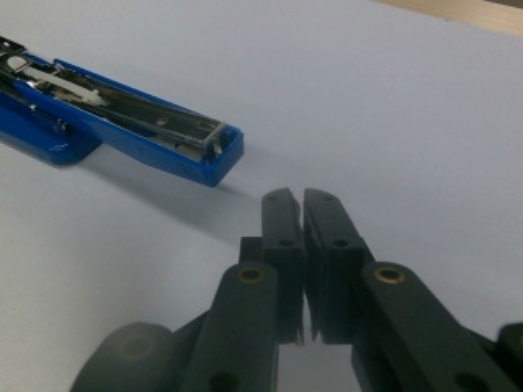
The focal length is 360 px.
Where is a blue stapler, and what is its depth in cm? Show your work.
Location: (48, 106)
Endpoints: (47, 160), (84, 71)
Size in pixels = sqrt((84 - 47)^2 + (160 - 71)^2) = 96 px
Physical size: about 4.6 cm
Depth = focal length * physical size / size in pixels = 360 * 4.6 / 96 = 17.2 cm
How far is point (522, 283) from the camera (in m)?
0.139
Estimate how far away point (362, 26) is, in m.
0.257
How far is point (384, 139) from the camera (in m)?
0.187
